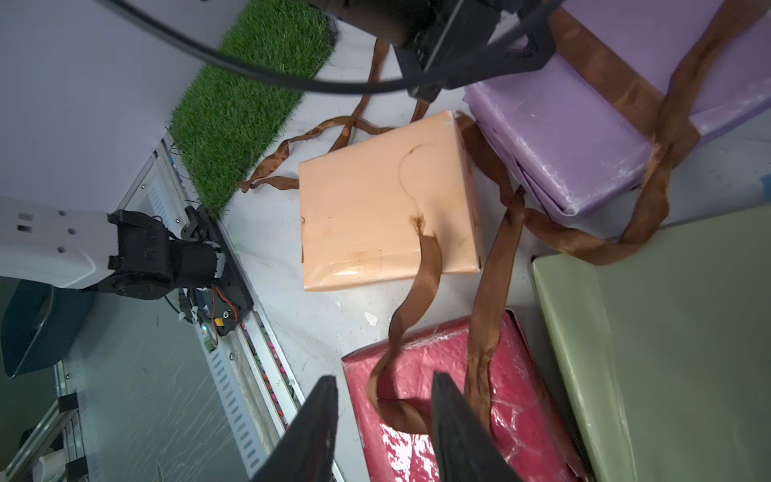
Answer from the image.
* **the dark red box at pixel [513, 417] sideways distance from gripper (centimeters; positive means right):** 8
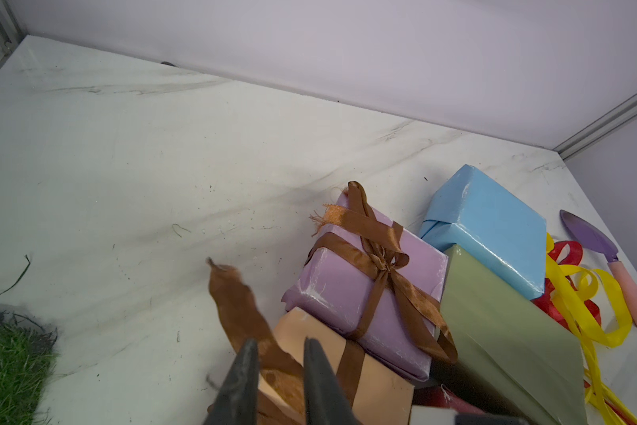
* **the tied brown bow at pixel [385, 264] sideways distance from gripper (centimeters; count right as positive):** 10
